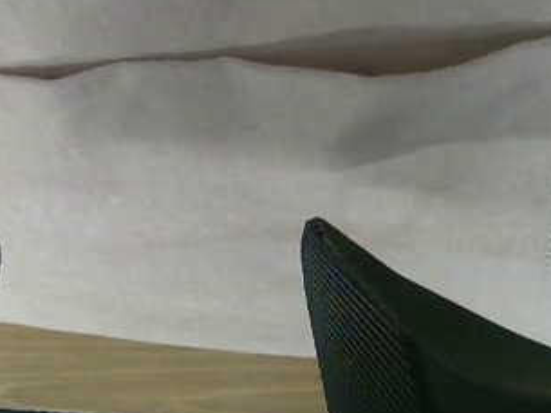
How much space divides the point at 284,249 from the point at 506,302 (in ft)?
0.199

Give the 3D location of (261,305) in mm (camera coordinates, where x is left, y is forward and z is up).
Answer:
(5, 227, -31)

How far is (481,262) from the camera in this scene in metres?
0.190

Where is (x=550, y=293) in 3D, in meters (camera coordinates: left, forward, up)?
(-0.070, 0.196, -0.022)

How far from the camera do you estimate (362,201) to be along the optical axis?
0.580 feet

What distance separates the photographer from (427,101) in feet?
0.484

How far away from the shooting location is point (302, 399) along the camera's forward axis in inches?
11.08

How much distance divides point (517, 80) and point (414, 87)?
0.061ft

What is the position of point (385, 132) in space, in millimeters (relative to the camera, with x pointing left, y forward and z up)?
(-23, 157, 16)

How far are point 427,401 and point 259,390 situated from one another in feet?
0.682

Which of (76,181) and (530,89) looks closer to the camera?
(530,89)

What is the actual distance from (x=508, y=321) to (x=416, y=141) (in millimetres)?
78

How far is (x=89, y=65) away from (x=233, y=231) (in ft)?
0.213

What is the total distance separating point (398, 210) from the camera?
0.581 ft

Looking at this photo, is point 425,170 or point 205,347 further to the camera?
point 205,347

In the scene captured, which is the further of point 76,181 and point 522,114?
point 76,181

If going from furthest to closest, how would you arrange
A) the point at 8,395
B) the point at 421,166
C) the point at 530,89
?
the point at 8,395 → the point at 421,166 → the point at 530,89

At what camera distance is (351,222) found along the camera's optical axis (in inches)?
7.26

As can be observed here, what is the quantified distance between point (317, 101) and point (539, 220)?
61mm

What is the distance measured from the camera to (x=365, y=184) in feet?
0.562

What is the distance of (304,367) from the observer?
25.8 cm

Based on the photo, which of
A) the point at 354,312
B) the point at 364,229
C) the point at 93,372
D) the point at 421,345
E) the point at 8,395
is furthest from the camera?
the point at 8,395

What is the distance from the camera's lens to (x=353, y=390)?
0.112m
